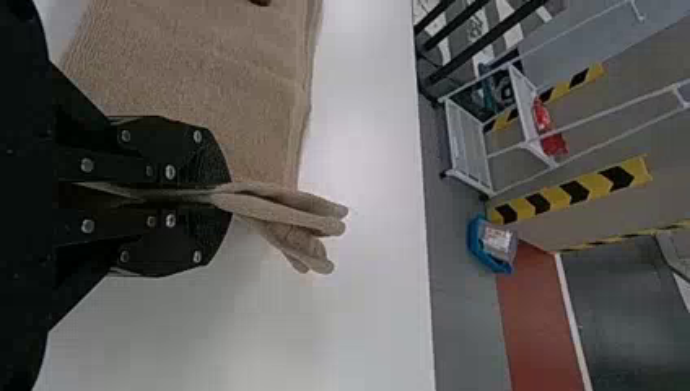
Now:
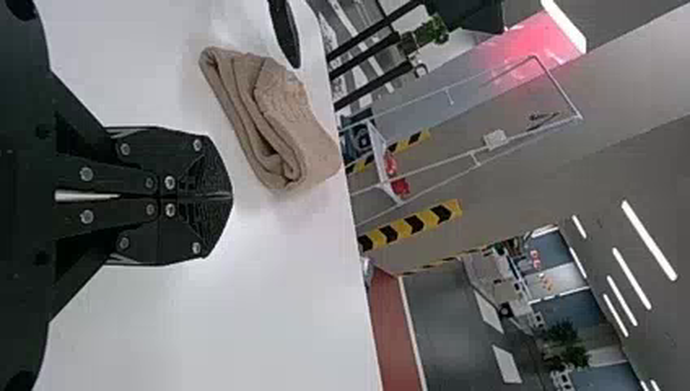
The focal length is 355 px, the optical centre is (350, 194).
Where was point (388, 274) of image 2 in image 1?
[540, 250]
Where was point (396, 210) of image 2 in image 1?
[548, 175]
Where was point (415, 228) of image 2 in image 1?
[576, 198]
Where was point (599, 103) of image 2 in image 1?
out of view
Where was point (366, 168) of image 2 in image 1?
[510, 124]
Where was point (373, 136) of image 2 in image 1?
[517, 83]
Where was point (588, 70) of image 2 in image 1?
out of view
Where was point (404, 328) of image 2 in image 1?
[560, 315]
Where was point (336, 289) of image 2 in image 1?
[358, 339]
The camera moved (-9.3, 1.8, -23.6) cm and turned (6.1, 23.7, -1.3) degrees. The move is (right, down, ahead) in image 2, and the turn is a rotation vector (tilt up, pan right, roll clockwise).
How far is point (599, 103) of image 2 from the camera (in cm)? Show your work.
Same point in image 1: out of view, so can't triangulate
Estimated depth: about 199.1 cm
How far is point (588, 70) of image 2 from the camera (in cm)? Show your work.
Same point in image 1: out of view, so can't triangulate
Estimated depth: about 211.3 cm
